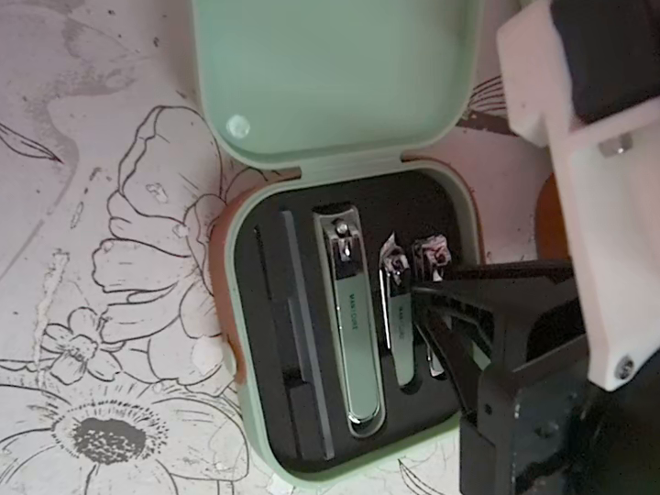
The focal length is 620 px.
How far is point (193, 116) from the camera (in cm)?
21.7
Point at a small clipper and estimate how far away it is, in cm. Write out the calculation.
Location: (335, 224)
Endpoints: (335, 210), (371, 433)
Size in pixels = sqrt((371 - 335)**2 + (433 - 210)**2) = 226 px
Physical size ~ 8.3 cm
Depth = focal length * physical size / size in pixels = 620 * 8.3 / 226 = 22.8 cm
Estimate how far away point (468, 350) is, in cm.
23.6
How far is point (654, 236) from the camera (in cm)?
15.5
